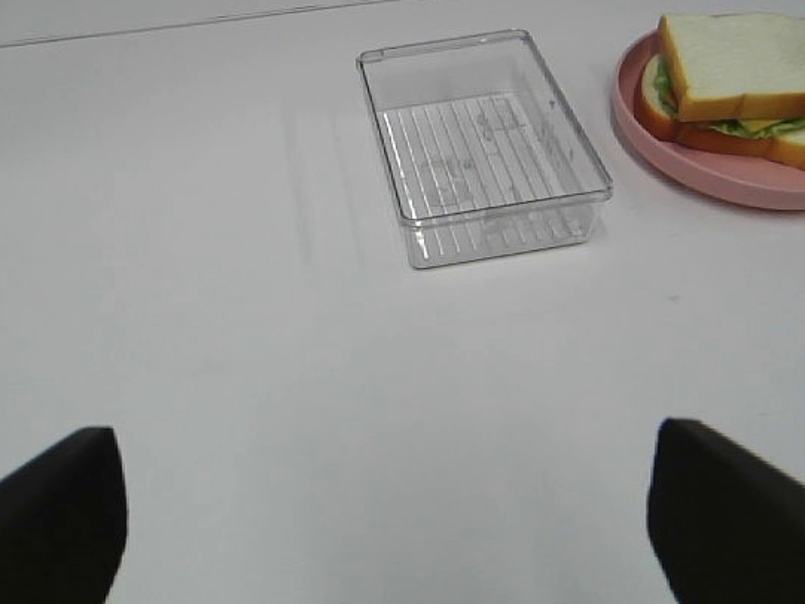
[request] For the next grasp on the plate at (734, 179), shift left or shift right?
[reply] right
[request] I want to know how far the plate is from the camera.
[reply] 19.0 inches
